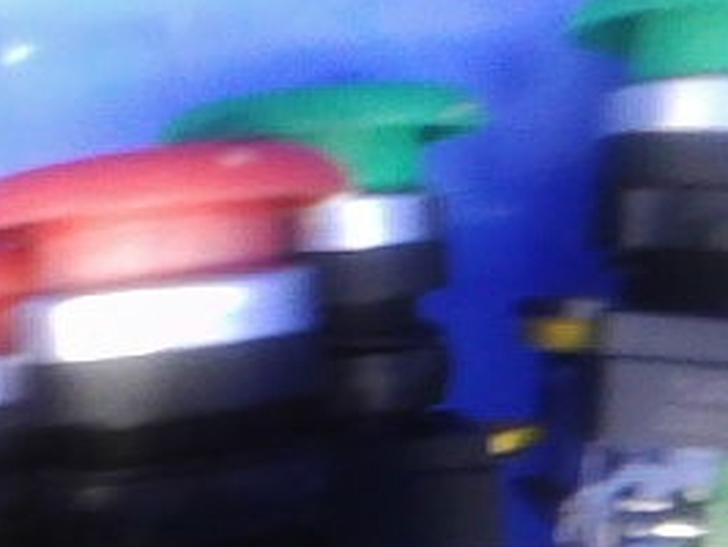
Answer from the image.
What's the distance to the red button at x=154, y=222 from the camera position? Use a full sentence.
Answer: In camera coordinates, the red button at x=154, y=222 has a depth of 12.0 centimetres.
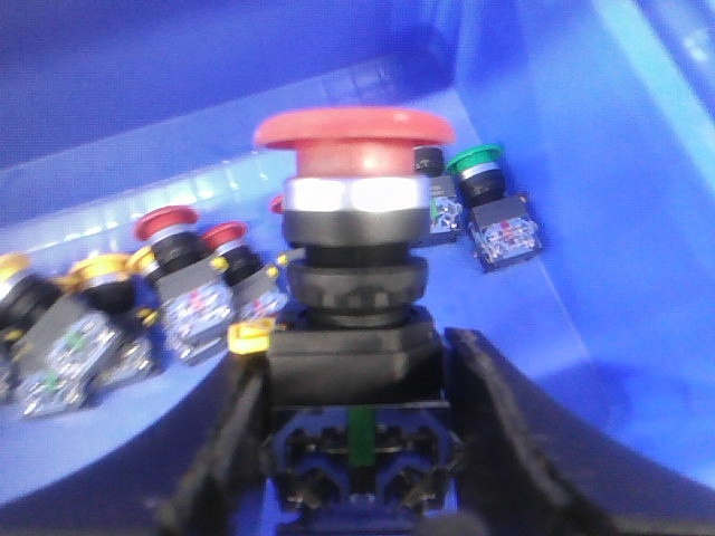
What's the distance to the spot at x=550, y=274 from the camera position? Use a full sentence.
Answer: In camera coordinates, the spot at x=550, y=274 has a depth of 35.9 centimetres.
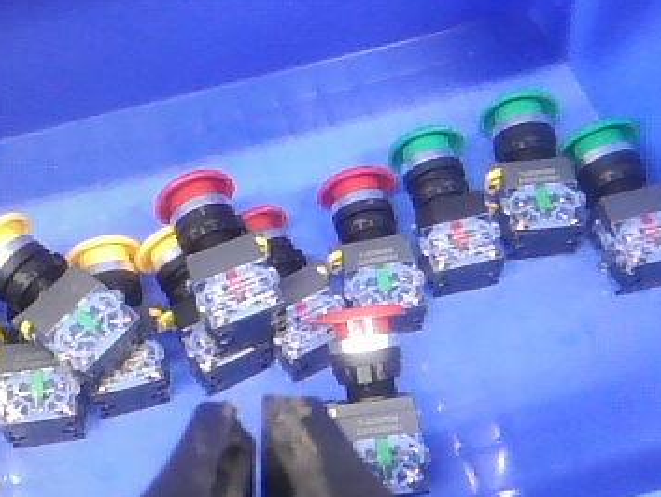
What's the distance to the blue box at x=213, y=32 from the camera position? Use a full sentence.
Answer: In camera coordinates, the blue box at x=213, y=32 has a depth of 46.9 centimetres.
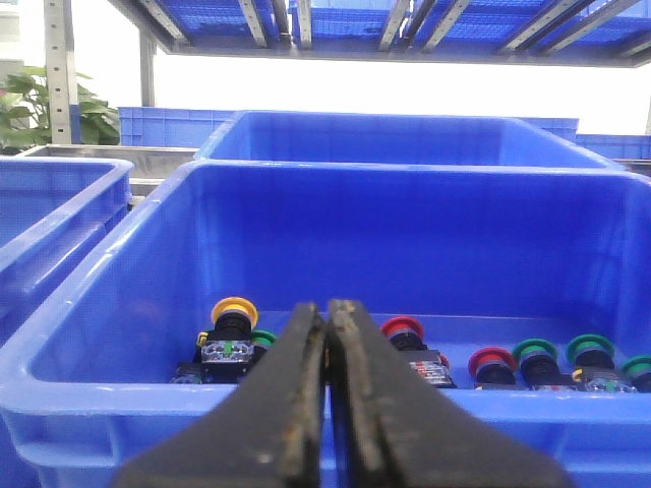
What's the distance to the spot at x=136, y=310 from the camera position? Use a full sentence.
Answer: In camera coordinates, the spot at x=136, y=310 has a depth of 31.2 centimetres.
